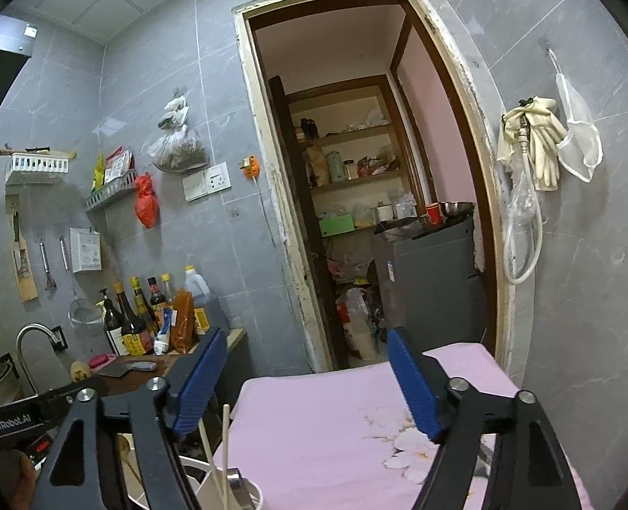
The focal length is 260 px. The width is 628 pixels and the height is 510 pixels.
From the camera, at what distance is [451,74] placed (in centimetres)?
67.7

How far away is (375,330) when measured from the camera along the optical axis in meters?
1.762

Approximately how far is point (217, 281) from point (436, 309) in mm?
971

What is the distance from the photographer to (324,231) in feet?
6.280

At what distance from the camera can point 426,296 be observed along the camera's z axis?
1.134m

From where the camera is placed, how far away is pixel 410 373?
8.5 cm

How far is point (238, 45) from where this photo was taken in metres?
0.699

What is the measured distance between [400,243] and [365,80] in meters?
1.500

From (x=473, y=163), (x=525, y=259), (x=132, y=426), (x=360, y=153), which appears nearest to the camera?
(x=132, y=426)

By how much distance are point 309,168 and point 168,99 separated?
1332 millimetres

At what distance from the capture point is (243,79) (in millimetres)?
722

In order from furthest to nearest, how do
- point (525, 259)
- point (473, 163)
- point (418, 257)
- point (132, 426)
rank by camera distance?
point (418, 257) > point (473, 163) > point (525, 259) > point (132, 426)

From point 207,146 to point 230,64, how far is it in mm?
323

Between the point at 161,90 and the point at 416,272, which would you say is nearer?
the point at 161,90

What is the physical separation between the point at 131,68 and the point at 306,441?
1440 millimetres

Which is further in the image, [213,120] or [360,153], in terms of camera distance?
[360,153]

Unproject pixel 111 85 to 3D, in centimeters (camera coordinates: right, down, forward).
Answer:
(-93.5, -80.6, 75.6)

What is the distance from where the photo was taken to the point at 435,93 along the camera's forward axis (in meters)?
1.146

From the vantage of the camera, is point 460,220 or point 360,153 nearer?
point 460,220

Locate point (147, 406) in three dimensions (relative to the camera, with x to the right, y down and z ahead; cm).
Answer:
(-5.3, 4.8, 6.2)

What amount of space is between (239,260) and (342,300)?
3.352ft

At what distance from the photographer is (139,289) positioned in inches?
32.78

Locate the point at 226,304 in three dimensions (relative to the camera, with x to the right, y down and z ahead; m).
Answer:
(-0.292, 0.166, 0.841)
